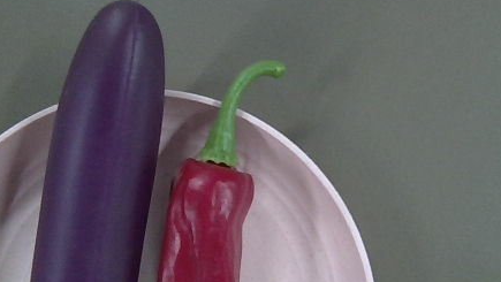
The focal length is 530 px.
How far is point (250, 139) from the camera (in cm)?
23.5
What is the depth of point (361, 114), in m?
0.26
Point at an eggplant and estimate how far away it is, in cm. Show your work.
Location: (104, 149)
Edges: (39, 216), (144, 232)
Size in pixels = √((144 − 39)² + (232 − 216)²) = 106 px
True size ≈ 3.8 cm
Distance = focal length × true size / size in pixels = 530 × 3.8 / 106 = 19.0 cm
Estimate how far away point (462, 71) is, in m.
0.26
